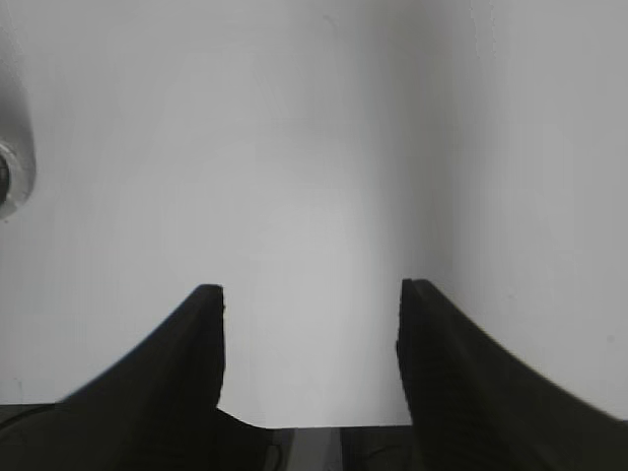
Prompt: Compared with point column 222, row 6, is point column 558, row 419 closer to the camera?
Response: yep

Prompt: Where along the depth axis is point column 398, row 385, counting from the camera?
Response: around 35.6 centimetres

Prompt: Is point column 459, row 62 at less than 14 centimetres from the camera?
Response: nope

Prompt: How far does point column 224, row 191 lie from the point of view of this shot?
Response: around 33.7 centimetres

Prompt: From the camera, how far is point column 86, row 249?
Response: around 35.4 centimetres

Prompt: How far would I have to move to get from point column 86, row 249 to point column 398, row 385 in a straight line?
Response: around 23.9 centimetres

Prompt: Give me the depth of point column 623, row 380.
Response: around 34.2 centimetres

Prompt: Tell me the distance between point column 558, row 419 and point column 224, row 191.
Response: around 29.1 centimetres

